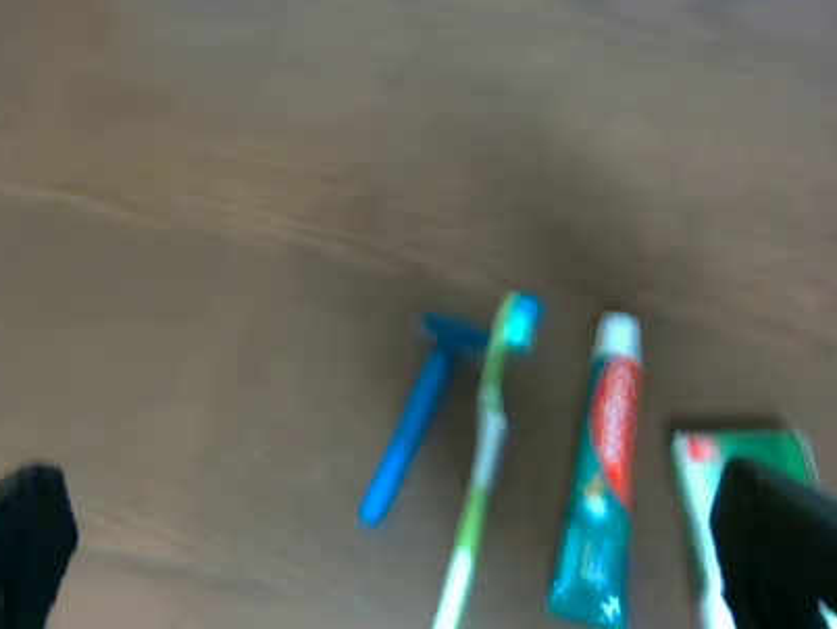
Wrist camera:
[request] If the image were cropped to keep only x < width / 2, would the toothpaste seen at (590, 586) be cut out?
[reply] yes
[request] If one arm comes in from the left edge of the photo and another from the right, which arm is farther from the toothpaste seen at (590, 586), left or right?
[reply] left
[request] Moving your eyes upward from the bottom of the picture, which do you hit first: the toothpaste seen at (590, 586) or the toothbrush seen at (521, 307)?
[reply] the toothpaste
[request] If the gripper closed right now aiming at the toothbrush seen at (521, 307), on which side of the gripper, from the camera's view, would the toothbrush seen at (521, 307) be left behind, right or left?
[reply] right
